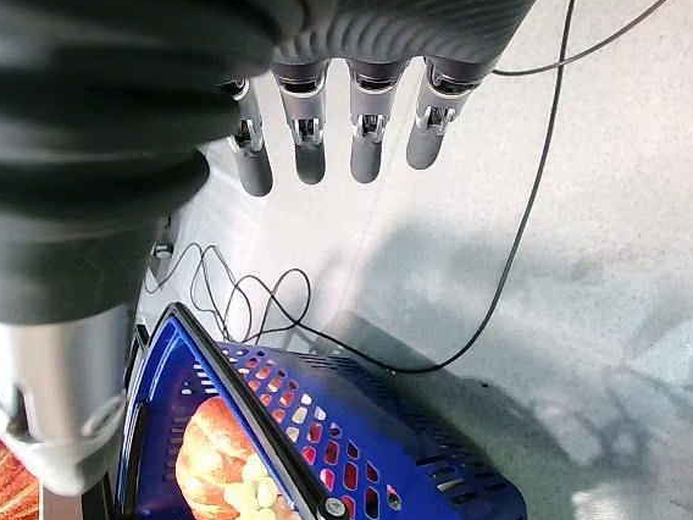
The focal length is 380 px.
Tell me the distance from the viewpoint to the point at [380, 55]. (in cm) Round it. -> 9 centimeters
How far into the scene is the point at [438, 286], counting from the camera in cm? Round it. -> 62 centimeters
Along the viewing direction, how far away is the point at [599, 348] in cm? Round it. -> 46 centimeters
